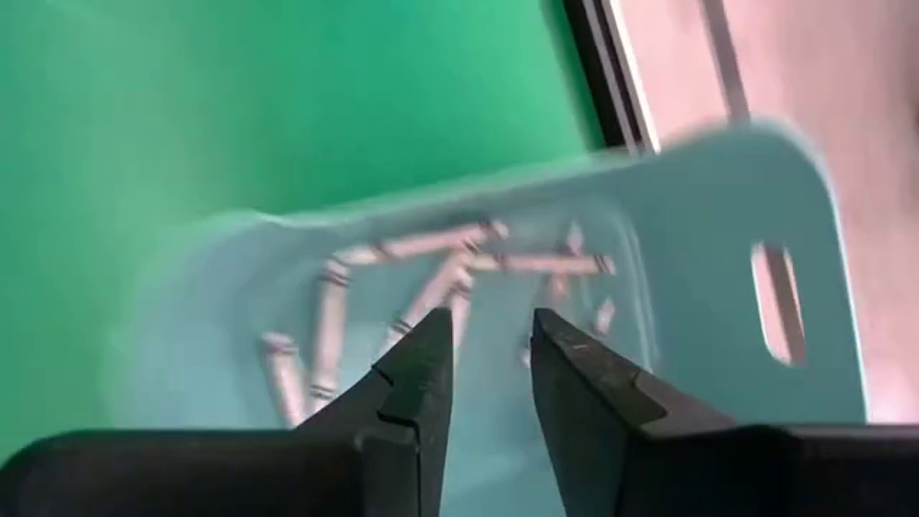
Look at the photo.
Input: Q: lateral offset of the white crayon at x=285, y=366 from the end effector's fingertips.
Output: 101 mm left.
Input: Determine the vertical component, in the gripper camera image, of the white crayon at x=285, y=366's offset from the gripper's pointing line.
Output: 86 mm down.
Input: Quick check: fingertips to the white crayon at x=285, y=366, along the approach axis, how far?
Output: 114 mm.
